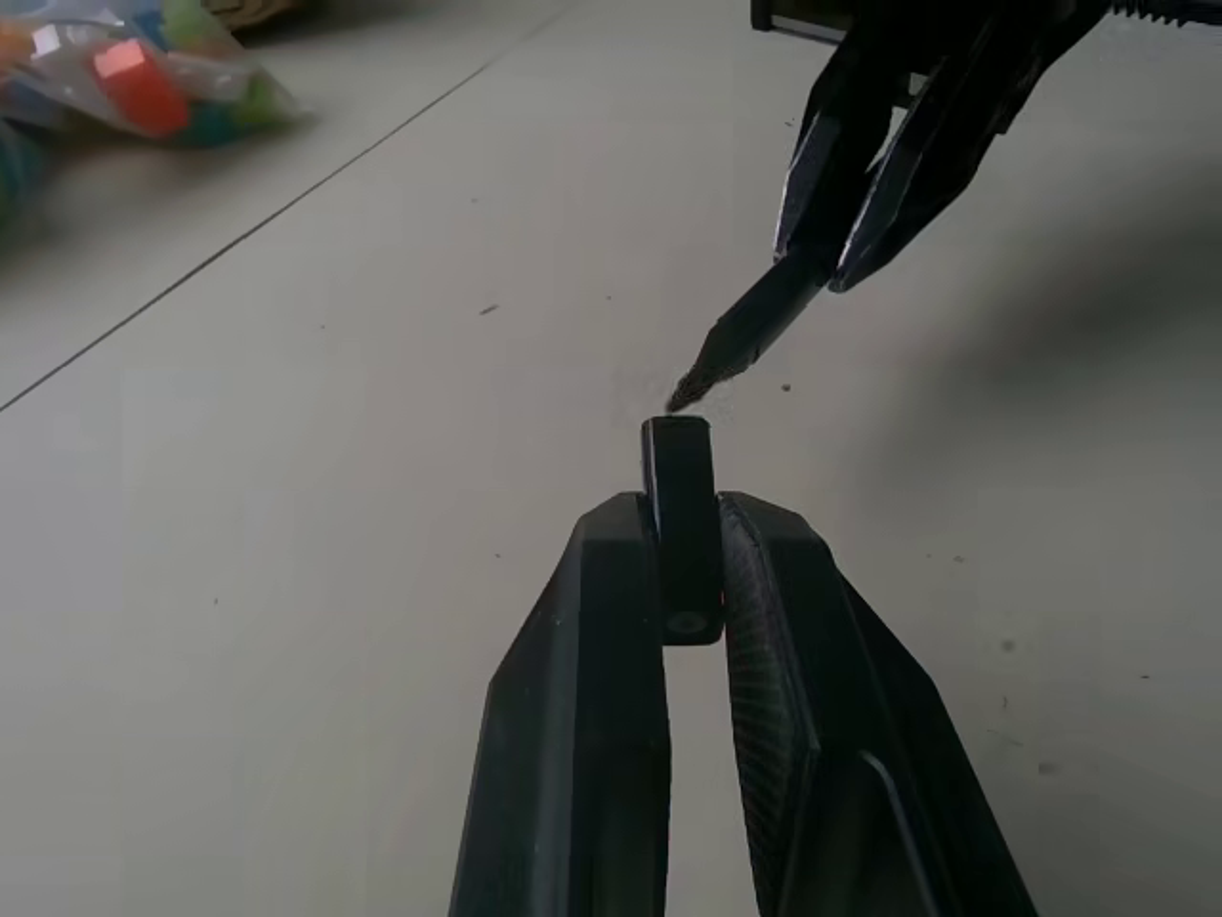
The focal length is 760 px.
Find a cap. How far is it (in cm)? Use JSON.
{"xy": [682, 503], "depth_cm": 9.6}
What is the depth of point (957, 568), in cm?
13.8
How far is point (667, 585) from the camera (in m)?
0.090
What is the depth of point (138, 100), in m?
0.286
